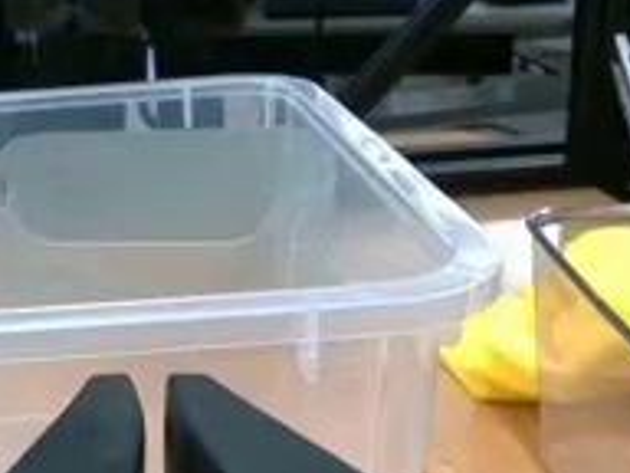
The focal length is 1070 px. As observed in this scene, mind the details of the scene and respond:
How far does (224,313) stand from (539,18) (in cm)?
88.8

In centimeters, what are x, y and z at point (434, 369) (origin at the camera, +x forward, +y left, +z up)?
(25.2, -2.5, -3.0)

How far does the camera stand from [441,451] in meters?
0.463

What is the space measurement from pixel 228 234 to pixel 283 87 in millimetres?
68

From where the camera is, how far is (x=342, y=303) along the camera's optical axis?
0.235m

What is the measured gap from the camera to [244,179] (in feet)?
1.525

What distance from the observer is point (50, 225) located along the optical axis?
0.452 metres

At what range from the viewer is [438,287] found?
0.795 feet

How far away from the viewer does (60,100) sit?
17.44 inches

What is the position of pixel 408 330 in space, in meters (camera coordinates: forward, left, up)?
(0.240, -0.019, -0.020)

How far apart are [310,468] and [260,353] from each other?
6.16 inches

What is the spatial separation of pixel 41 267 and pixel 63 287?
0.014 metres

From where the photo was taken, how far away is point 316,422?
0.249 metres

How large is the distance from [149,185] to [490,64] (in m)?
0.716

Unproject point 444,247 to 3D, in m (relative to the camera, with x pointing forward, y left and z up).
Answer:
(0.263, -0.028, -0.003)

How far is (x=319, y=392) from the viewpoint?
0.806ft

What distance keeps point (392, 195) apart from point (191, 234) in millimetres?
178

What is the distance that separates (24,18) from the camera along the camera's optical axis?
20.44 inches
